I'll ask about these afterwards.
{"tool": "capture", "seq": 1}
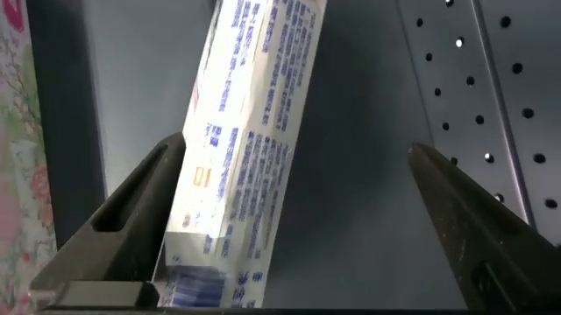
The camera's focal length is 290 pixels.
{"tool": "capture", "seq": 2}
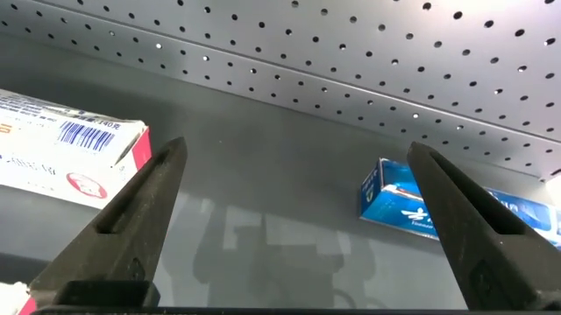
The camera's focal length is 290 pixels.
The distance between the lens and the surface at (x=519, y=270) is 6.6 cm.
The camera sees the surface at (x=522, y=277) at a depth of 6.5 cm.
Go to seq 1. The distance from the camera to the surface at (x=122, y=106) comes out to 15.8 cm.
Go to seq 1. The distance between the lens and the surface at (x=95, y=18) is 16.0 cm.
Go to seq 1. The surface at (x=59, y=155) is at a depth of 14.7 cm.
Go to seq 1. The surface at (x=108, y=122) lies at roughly 15.6 cm from the camera.
